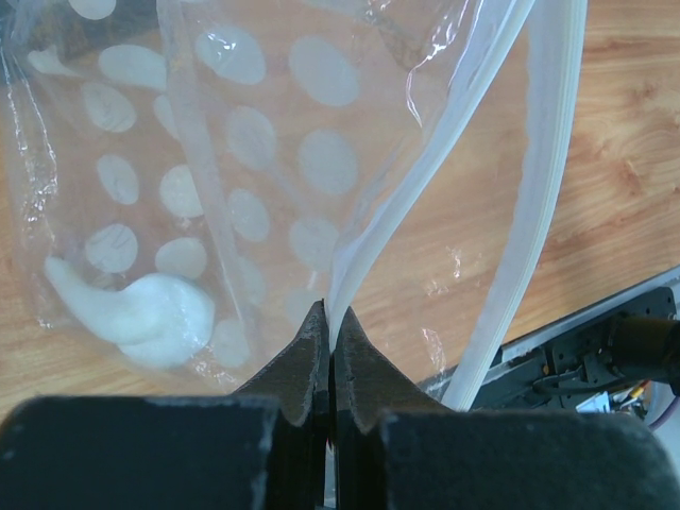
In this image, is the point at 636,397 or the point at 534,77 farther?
the point at 636,397

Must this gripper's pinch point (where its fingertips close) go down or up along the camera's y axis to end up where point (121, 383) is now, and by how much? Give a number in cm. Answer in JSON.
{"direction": "down", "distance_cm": 6.2}

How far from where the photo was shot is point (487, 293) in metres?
0.411

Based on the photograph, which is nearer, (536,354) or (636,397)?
(536,354)

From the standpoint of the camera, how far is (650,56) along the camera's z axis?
1.706 feet

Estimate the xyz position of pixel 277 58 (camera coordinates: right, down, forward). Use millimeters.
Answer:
(-44, -137, 322)

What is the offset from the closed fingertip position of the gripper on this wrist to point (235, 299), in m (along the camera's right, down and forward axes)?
(-0.067, 0.010, 0.153)

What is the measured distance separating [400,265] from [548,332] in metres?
0.182

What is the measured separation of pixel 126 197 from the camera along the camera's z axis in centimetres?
28.1

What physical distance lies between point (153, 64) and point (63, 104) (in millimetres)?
59

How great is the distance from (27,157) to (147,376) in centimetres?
15.0

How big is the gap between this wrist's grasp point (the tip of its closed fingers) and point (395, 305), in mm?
228

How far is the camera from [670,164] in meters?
0.532

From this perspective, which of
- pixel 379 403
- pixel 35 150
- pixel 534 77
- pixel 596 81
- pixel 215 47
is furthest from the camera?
pixel 596 81

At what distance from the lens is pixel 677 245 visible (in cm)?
53.5

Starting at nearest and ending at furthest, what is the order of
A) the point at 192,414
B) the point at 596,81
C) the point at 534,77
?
the point at 192,414 < the point at 534,77 < the point at 596,81

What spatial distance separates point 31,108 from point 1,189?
0.164 ft

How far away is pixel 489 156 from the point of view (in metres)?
0.416

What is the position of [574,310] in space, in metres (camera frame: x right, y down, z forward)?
(0.235, 0.056, 0.459)

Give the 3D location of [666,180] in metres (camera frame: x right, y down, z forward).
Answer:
(0.377, -0.086, 0.528)

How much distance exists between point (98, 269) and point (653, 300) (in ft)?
1.785

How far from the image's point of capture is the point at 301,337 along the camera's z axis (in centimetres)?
11.0

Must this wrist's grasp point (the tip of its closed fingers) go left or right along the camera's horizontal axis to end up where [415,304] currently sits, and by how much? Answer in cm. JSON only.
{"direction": "right", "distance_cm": 6.5}

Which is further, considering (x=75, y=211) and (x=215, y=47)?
(x=215, y=47)

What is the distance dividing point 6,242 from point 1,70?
9.7 centimetres

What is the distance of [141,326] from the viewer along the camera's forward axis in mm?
275

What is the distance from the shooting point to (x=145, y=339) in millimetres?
278
